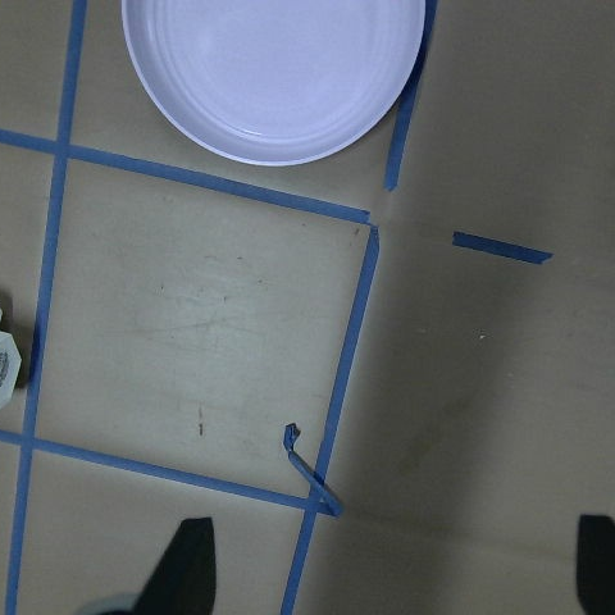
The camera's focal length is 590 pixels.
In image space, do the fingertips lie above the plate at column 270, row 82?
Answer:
No.
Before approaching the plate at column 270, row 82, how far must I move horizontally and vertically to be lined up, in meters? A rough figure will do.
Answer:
Shift it 0.07 m to the left and 0.19 m up.
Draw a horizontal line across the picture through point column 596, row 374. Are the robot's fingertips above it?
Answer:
No.
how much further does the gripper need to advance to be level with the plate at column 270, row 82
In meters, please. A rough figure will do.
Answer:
About 0.28 m along the axis.
